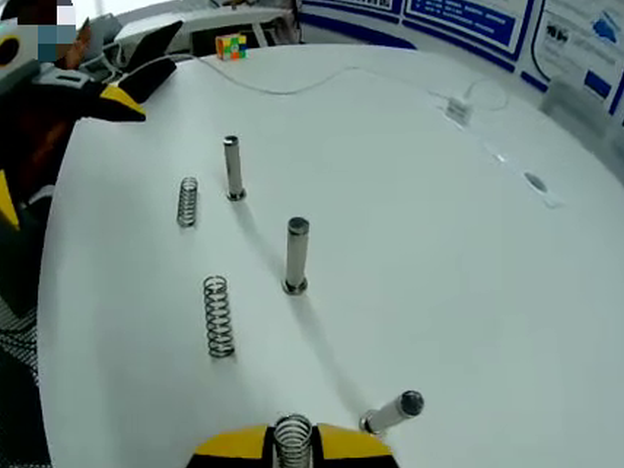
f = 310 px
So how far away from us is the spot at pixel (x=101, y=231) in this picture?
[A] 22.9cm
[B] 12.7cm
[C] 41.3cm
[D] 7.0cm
A
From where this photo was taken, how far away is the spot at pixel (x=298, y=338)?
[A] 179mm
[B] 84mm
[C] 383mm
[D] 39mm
A
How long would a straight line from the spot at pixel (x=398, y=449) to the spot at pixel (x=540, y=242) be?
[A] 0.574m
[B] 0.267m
B
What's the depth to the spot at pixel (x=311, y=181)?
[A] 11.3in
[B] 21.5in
A
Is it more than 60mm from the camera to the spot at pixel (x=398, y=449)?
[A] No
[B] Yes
B
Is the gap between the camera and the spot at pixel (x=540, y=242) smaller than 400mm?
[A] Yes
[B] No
A
